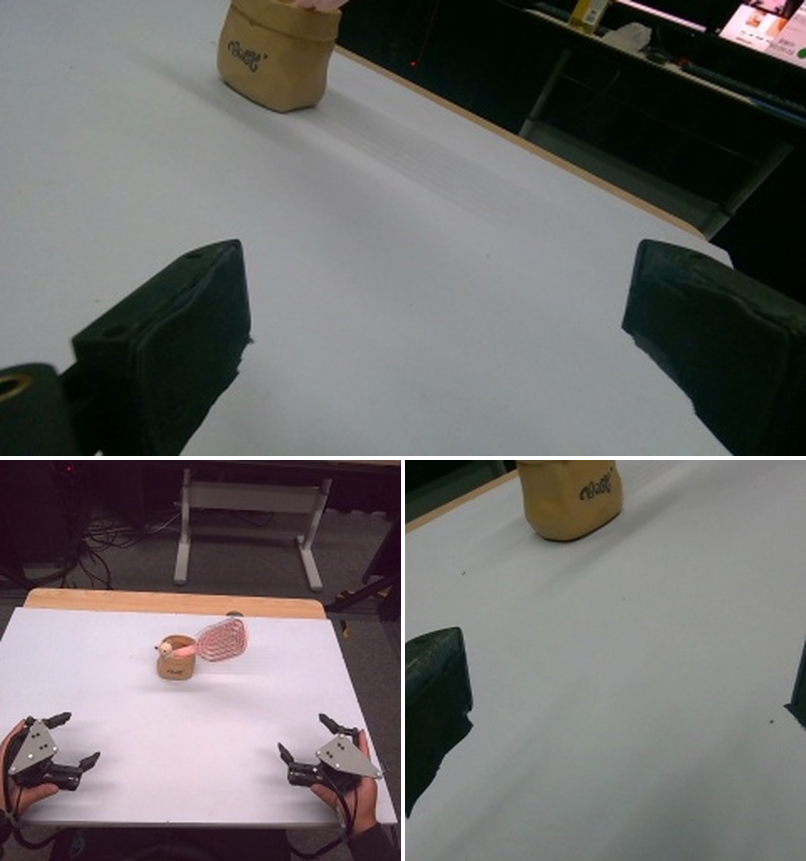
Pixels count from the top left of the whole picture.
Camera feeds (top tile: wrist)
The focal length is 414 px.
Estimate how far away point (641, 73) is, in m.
0.965
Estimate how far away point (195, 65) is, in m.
0.338
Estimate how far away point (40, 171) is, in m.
0.189
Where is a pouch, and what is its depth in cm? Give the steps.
Pixel: (274, 57)
Endpoints: (221, 34), (329, 60)
Apparent span = sqrt((329 - 221)^2 + (60 - 34)^2) = 111 px
True span ≈ 8.0 cm
Distance = focal length * true span / apparent span = 414 * 8.0 / 111 = 29.8 cm
